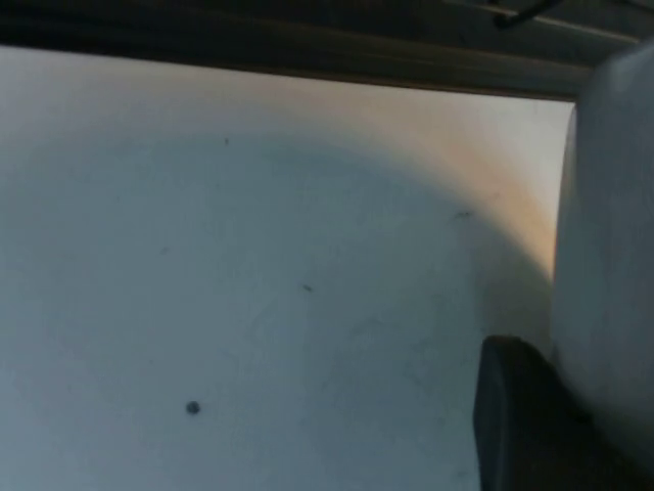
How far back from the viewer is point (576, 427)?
80 mm

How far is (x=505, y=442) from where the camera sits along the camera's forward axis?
0.075 metres

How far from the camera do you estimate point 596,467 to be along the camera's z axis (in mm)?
67

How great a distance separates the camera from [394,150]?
0.589ft

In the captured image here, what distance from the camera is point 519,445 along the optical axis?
0.073 meters

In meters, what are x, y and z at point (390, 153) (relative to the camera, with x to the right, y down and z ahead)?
(0.020, -0.029, 0.178)

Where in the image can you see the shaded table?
(257, 308)

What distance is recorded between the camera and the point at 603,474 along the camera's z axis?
6.6 cm

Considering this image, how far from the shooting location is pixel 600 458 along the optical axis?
0.231 feet

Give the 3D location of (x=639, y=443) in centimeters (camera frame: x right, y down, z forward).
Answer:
(4.7, 2.8, 9.2)

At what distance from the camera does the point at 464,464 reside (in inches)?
6.35
